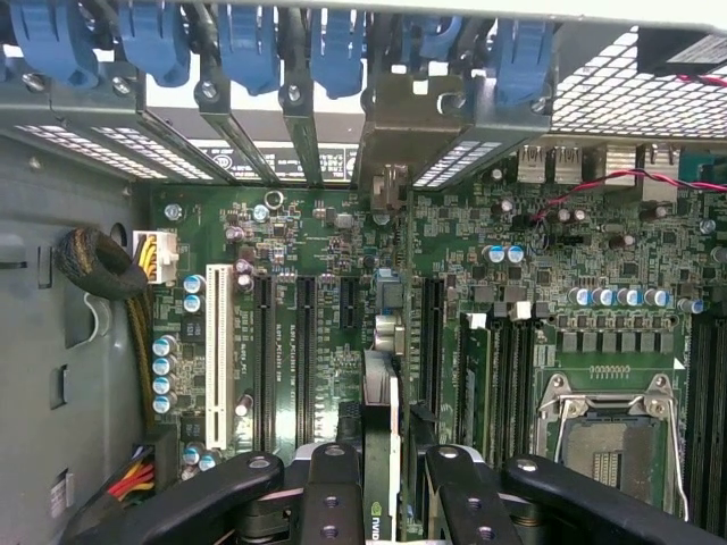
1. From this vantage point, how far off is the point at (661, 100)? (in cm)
14.5 centimetres
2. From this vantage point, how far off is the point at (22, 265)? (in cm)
13.7 centimetres
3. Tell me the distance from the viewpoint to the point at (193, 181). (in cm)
20.6 centimetres
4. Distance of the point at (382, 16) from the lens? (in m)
0.099 metres
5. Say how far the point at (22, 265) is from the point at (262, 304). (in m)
0.100 metres
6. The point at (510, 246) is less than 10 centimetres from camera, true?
no
